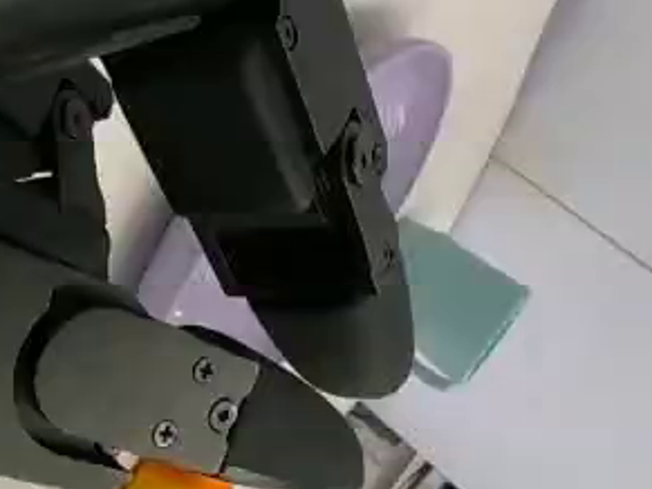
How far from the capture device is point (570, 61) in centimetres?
64.3

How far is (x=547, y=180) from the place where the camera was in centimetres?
70.7

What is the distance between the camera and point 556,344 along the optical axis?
0.779 metres

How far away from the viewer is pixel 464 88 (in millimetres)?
553

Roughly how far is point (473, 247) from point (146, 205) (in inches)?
20.88

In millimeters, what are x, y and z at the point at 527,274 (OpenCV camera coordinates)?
(170, 25, 766)

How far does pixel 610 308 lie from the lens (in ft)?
2.373

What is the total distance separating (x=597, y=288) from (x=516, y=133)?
5.53 inches

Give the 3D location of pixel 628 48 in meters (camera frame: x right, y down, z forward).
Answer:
(0.205, -0.134, 0.610)

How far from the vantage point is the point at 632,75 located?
0.616 m

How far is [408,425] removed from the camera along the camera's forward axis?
0.971 m

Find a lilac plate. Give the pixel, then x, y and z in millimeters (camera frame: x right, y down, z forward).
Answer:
(422, 99), at (44, -67, 408)

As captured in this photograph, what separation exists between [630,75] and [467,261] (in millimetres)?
172

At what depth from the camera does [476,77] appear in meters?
0.563

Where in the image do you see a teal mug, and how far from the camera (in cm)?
(471,317), 58.1 cm
